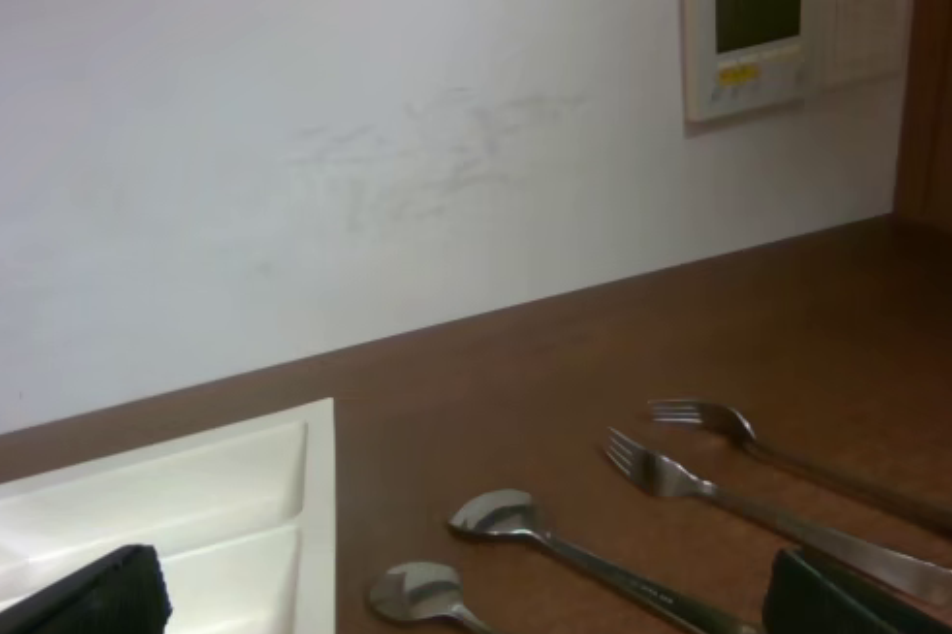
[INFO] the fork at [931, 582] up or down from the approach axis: Down.
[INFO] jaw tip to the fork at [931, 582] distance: 11.2 inches.
